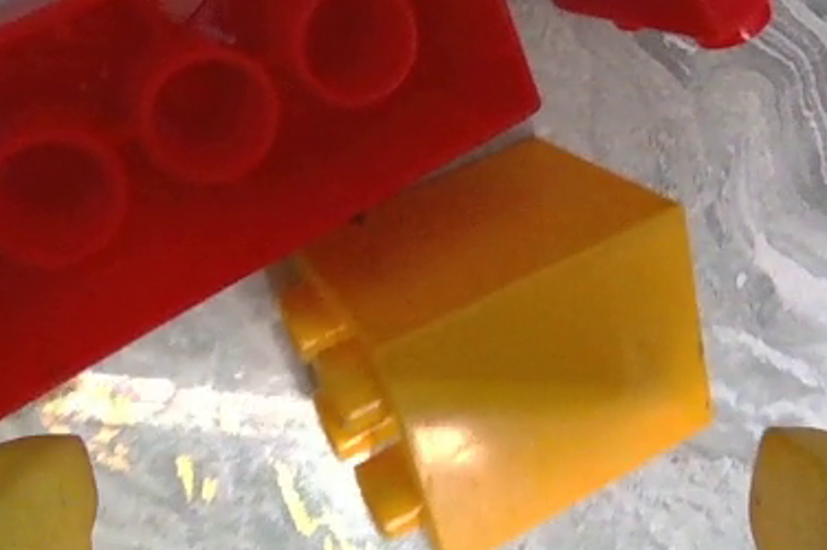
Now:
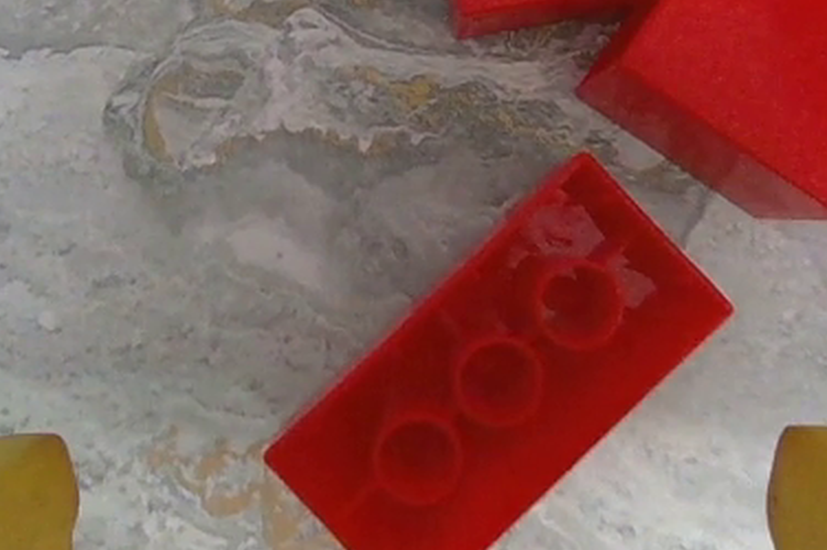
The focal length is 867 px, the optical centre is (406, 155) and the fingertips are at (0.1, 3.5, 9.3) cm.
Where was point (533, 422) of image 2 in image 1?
[240, 186]
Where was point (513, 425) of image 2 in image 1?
[212, 183]
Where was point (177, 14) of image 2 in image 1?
out of view
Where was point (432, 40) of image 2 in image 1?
out of view
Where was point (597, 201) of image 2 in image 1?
out of view
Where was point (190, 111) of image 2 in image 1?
out of view
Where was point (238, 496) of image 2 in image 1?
out of view
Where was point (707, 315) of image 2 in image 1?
[507, 105]
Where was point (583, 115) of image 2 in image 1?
out of view
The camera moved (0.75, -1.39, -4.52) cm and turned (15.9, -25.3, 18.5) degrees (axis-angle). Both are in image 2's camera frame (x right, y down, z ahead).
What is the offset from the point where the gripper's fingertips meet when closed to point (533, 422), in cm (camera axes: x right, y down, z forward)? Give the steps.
Same point in image 1: (240, 186)
Lens distortion: small
Corrected for the turn = (240, 186) rotated by (-15.9, 25.3, -18.5) degrees = (689, 429)
Disparity in x = 689 - 533 = 156 px
Pixels from centre = 689 - 406 = 283 px
Depth = (focal length * move right - pixels from centre * move ahead) / disparity = (867 * 0.75 - 283 * (-4.52)) / 156 = (650.25 - (-1279.16)) / 156 = 1929.41 / 156 = 12.4 cm
Right of the camera = (x - centre x) * depth / focal length = (533 - 406) * 12.4 / 867 = 1.8 cm
Down from the camera = (y - centre y) * depth / focal length = (422 - 155) * 12.4 / 867 = 3.8 cm
Offset = (right, down, depth) - fingertips = (1.8, 3.8, 12.4) - (0.1, 3.5, 9.3) = (1.7, 0.3, 3.1) cm
Between the fingers? no
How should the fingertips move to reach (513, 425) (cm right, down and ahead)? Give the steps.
Same point in image 1: (212, 183)
Lens distortion: small
Corrected for the turn = (212, 183) rotated by (-15.9, 25.3, -18.5) degrees = (659, 433)
Disparity in x = 659 - 513 = 146 px
Pixels from centre = 659 - 406 = 253 px
Depth = (focal length * move right - pixels from centre * move ahead) / disparity = (867 * 0.75 - 253 * (-4.52)) / 146 = (650.25 - (-1143.56)) / 146 = 1793.81 / 146 = 12.3 cm
Right of the camera = (x - centre x) * depth / focal length = (513 - 406) * 12.3 / 867 = 1.5 cm
Down from the camera = (y - centre y) * depth / focal length = (425 - 155) * 12.3 / 867 = 3.8 cm
Offset = (right, down, depth) - fingertips = (1.5, 3.8, 12.3) - (0.1, 3.5, 9.3) = (1.4, 0.3, 3.0) cm
Between the fingers? no
